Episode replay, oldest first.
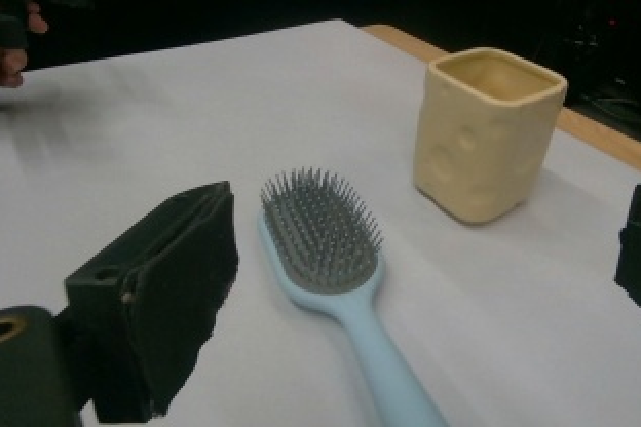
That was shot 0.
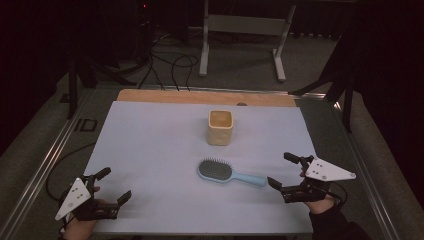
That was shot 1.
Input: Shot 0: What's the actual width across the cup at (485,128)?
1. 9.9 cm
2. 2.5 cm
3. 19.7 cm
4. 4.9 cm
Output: 1.
